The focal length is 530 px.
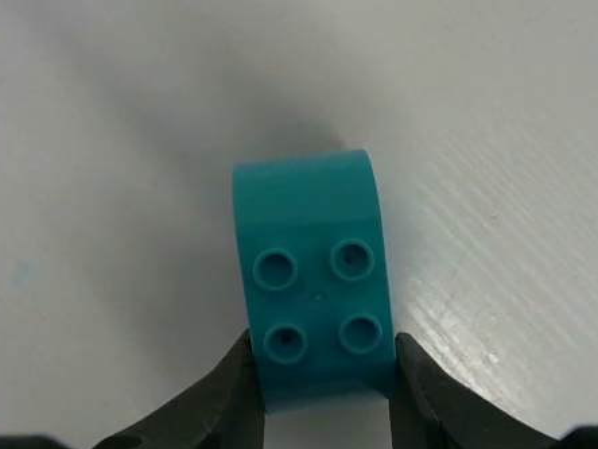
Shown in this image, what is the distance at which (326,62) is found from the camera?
15.2cm

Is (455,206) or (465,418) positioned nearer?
(465,418)

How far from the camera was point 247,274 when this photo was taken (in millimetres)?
114

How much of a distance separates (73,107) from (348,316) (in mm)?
99

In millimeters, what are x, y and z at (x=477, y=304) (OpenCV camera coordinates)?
(52, 23, 151)

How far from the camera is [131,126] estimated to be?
0.504 feet

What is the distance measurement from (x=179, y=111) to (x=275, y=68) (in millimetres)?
29

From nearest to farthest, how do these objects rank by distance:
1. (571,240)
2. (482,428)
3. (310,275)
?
(482,428), (310,275), (571,240)

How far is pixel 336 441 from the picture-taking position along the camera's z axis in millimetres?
152

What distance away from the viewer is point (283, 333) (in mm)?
115

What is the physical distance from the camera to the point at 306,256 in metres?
0.114

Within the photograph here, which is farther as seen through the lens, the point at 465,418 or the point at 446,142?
the point at 446,142

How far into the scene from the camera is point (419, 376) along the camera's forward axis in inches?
4.07

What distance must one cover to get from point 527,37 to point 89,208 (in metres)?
0.133

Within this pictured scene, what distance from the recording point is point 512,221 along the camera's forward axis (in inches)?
5.91

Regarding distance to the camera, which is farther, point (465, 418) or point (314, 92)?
point (314, 92)

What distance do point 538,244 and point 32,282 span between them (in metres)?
0.146

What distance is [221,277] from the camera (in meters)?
0.153

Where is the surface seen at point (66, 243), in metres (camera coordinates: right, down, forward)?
(-0.066, 0.006, 0.154)

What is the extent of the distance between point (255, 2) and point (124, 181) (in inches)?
2.44

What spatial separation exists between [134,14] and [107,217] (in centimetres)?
5.7

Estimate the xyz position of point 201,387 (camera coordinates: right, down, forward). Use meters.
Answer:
(-0.019, 0.031, 0.101)

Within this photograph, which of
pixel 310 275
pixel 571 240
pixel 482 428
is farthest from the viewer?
pixel 571 240
